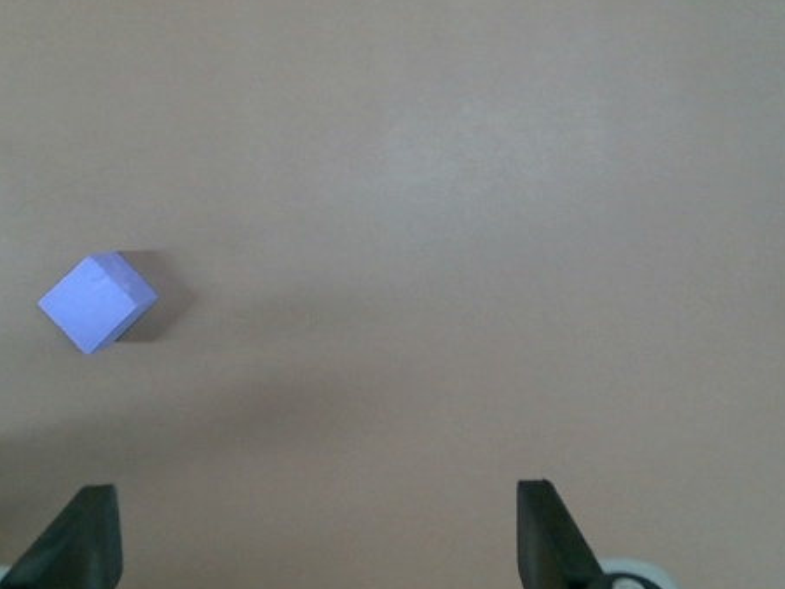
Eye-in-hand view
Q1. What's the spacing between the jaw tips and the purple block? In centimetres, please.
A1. 43.5

